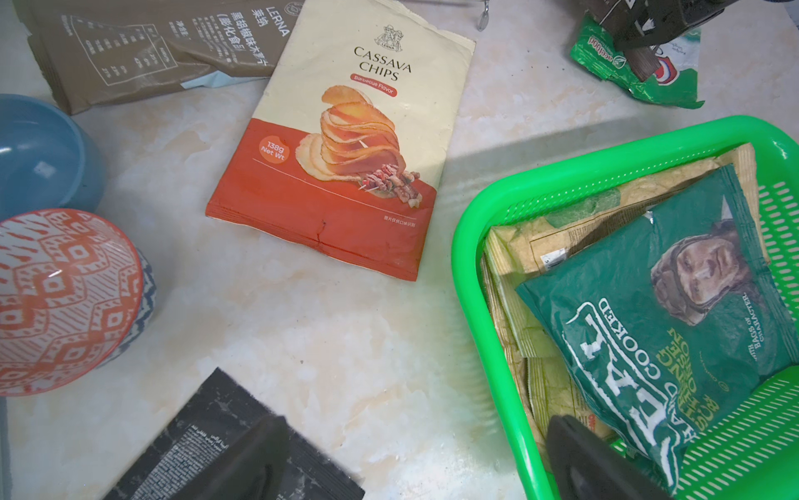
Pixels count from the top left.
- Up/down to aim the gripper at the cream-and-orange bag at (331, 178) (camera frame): up
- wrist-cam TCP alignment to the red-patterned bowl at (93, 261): 0.214 m left / 0.005 m up
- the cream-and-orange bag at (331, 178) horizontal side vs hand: left
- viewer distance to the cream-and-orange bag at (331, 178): 0.267 m
